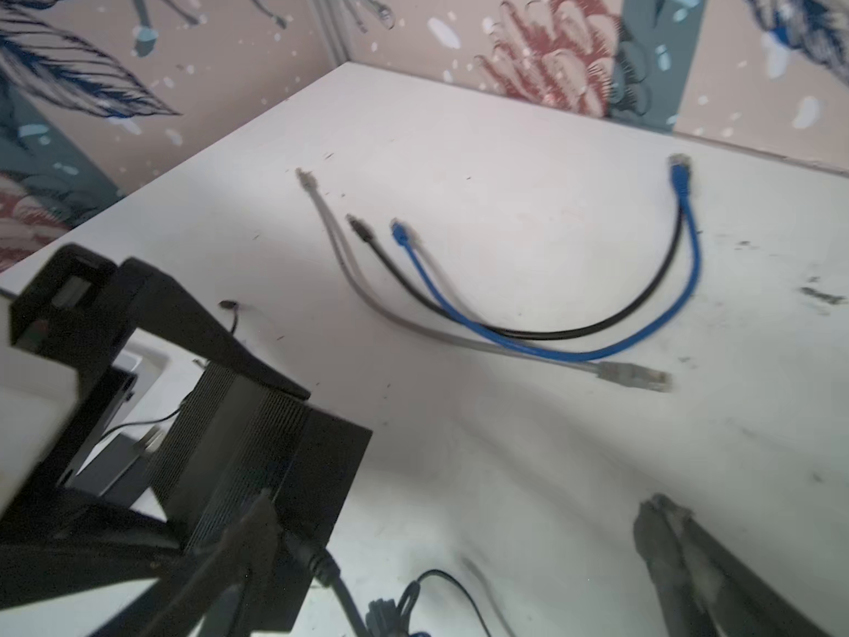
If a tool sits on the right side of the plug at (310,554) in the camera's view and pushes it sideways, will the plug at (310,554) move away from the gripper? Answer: Yes
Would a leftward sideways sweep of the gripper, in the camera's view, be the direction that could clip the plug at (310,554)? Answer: Yes
